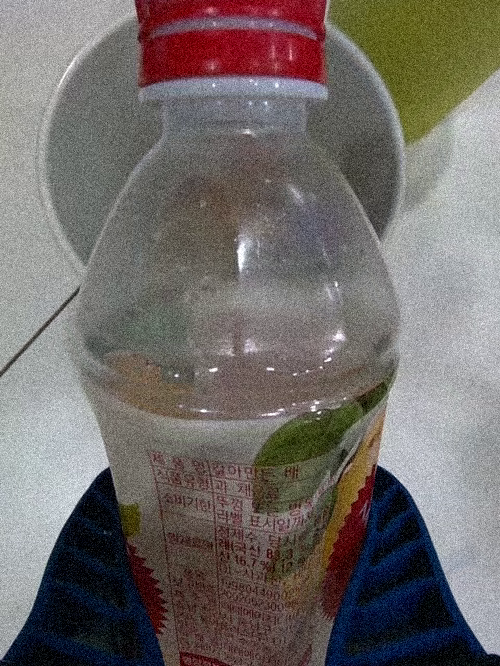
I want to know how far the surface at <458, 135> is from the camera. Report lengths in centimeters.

Estimated at 48.2 cm.

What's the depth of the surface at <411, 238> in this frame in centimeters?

Roughly 46.8 cm from the viewpoint.

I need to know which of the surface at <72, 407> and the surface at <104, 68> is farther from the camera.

The surface at <72, 407>, by depth.

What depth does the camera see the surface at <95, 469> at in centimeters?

Its depth is about 42.4 cm.

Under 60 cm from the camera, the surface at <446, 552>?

Yes

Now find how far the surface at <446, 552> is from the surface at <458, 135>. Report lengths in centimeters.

Approximately 47.5 cm.

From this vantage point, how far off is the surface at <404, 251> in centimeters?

Roughly 46.7 cm.

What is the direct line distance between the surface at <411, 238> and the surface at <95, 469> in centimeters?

roughly 43.1 cm

